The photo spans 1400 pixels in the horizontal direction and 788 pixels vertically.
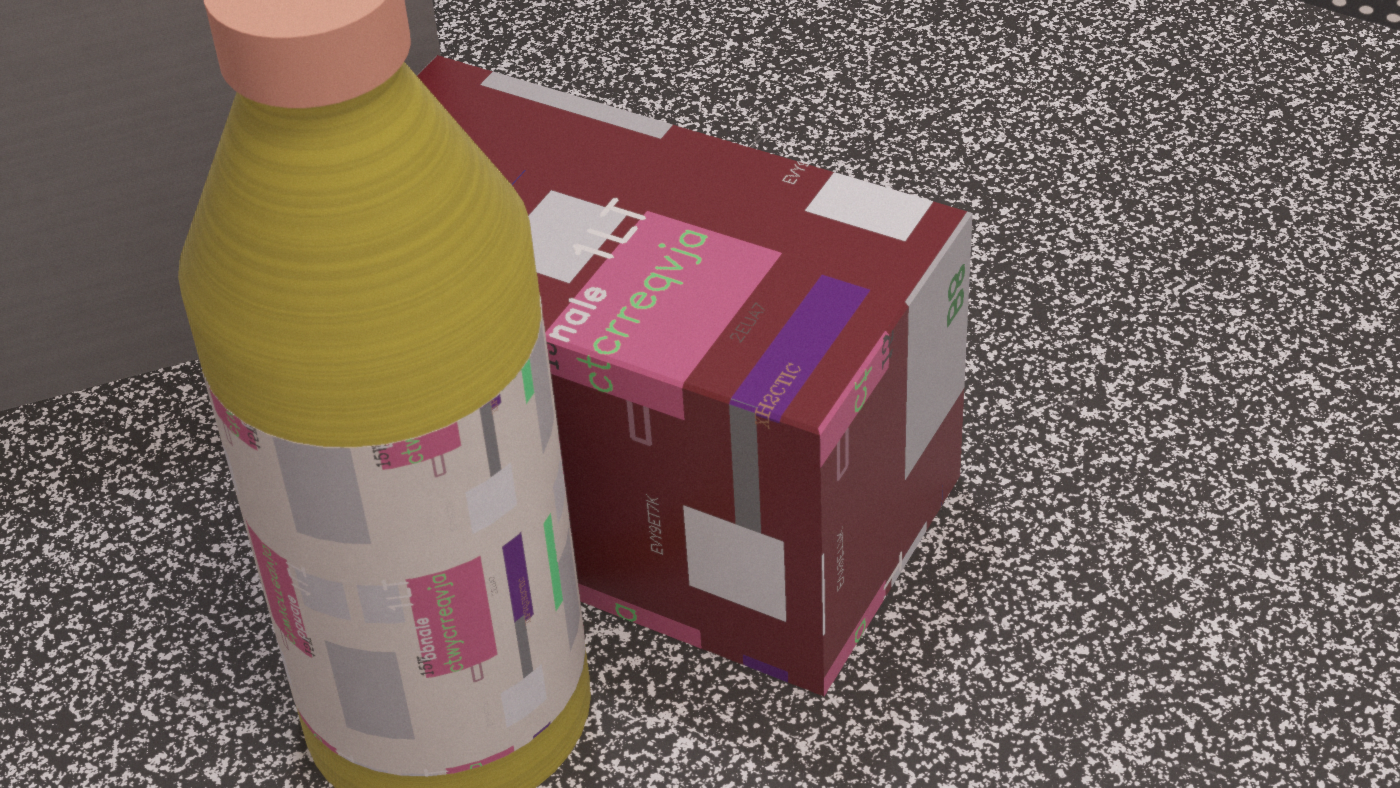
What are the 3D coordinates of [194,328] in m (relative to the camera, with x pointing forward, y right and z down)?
(0.377, -0.084, -0.011)

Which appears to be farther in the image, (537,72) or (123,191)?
(537,72)

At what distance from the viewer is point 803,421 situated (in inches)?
16.32

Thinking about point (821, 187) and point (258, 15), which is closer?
point (258, 15)

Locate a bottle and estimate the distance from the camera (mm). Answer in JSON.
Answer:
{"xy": [385, 407], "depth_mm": 370}

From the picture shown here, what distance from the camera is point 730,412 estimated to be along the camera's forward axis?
421mm

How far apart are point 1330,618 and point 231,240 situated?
24.6 cm

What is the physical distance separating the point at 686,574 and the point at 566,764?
4.5cm

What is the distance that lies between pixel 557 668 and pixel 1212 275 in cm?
20.7

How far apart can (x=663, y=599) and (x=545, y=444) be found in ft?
0.250

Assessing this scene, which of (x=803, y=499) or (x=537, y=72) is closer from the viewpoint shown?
(x=803, y=499)

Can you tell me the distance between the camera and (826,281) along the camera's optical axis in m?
0.442

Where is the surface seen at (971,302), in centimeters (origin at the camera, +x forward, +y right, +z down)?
(55.1, 6.6, -2.2)

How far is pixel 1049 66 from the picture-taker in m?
0.617

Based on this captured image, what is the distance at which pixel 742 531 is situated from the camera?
0.443 metres

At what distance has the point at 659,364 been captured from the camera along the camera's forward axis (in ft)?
1.401

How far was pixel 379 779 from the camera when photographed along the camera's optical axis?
0.443m

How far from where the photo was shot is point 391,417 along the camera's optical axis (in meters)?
0.372
